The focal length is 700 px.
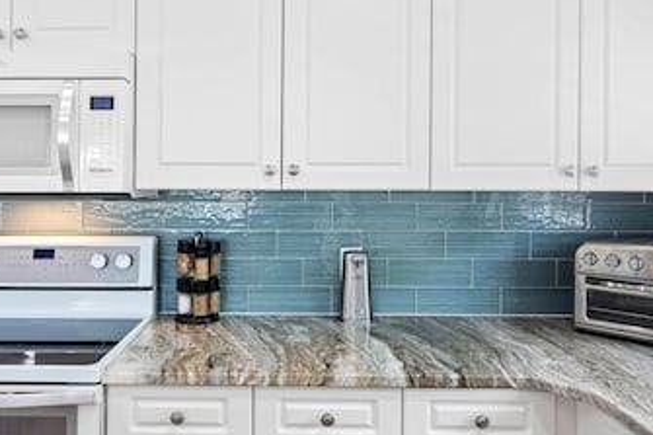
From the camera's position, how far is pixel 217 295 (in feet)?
7.41

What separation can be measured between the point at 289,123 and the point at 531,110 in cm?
70

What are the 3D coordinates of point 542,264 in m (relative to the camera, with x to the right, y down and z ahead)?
(0.72, 0.15, 2.42)

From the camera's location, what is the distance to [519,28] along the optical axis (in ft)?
6.70

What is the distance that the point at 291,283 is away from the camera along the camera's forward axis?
7.79ft

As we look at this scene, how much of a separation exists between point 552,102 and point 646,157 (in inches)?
12.3

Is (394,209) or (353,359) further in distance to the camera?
(394,209)

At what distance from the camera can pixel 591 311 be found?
217 cm

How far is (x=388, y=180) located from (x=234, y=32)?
0.62 metres

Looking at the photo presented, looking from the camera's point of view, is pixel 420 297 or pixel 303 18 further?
pixel 420 297

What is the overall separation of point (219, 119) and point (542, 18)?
3.20 ft

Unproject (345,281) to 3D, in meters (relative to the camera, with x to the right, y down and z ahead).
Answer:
(0.06, 0.20, 2.29)

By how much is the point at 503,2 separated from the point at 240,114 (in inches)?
32.4

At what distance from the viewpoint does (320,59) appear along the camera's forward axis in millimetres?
2021

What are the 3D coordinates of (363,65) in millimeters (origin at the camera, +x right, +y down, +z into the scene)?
(105, -442, 2028)

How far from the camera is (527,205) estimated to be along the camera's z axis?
7.89 ft

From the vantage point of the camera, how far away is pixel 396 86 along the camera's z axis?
2036mm

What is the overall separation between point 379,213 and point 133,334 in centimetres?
89

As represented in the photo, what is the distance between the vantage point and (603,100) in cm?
207

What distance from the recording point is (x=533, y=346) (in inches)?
79.5

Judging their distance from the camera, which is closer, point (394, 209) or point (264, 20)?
point (264, 20)
